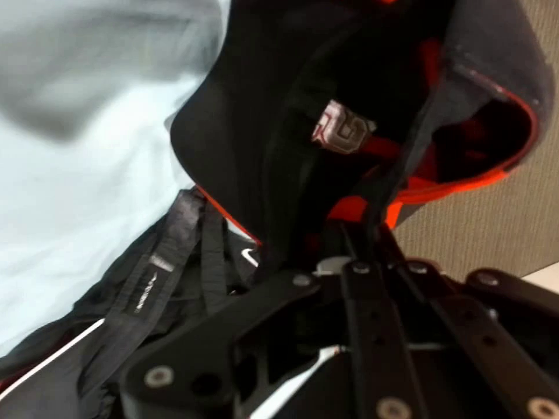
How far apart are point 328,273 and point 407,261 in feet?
0.082

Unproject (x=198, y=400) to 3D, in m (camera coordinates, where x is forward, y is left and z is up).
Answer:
(0.087, 0.016, -0.039)

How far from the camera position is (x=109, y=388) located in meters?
0.366

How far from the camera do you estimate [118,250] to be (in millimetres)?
337

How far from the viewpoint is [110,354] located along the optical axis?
0.329m

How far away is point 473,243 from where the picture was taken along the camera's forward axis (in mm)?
1815

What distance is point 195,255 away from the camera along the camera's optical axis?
354mm

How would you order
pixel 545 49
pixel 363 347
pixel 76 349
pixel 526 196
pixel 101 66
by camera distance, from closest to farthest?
pixel 363 347 → pixel 101 66 → pixel 76 349 → pixel 545 49 → pixel 526 196

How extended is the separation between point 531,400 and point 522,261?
227.1 centimetres

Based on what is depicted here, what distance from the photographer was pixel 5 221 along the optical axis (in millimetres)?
295

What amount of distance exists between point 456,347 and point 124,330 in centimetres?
28.2

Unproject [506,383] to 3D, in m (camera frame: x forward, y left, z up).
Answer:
(0.074, -0.040, -0.030)

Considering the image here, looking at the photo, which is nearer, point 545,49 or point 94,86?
point 94,86

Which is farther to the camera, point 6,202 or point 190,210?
point 190,210

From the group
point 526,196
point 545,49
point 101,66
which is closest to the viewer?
point 101,66

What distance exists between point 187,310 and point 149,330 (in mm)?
31

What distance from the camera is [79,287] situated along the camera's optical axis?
1.088 feet

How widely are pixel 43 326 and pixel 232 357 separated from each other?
0.978 ft

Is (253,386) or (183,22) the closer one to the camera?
(253,386)

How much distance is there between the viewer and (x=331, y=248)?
0.153m

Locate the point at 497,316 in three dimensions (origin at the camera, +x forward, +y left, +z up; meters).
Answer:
(0.113, -0.059, -0.029)

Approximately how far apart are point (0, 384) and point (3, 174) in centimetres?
15.9

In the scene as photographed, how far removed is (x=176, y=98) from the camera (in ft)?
1.041
